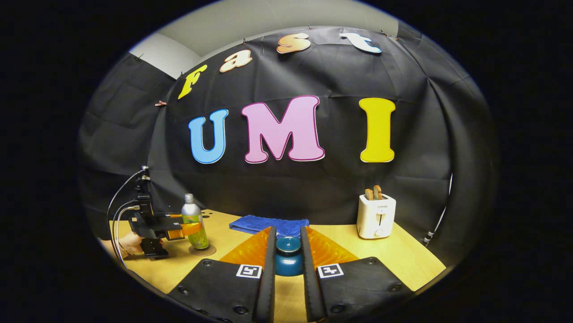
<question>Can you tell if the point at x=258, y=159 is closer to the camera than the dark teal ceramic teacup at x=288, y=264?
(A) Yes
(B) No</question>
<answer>(B) No</answer>
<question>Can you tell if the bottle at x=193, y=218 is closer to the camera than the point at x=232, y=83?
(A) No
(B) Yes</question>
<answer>(B) Yes</answer>
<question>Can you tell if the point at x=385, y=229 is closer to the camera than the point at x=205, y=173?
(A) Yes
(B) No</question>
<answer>(A) Yes</answer>
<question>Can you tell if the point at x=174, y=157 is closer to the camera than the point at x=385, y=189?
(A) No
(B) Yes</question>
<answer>(A) No</answer>
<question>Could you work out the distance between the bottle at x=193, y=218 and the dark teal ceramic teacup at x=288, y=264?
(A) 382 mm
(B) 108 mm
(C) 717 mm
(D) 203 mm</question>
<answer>(A) 382 mm</answer>
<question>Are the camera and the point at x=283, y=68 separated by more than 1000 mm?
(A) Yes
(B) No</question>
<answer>(B) No</answer>
